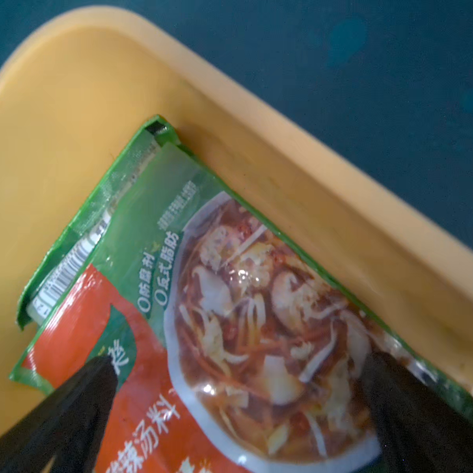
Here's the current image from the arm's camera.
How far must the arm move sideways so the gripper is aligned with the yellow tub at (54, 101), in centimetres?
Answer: Left: 6.7 cm.
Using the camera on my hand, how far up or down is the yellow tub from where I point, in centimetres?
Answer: Up: 8.2 cm.
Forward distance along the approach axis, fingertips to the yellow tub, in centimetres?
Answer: 4.4 cm.
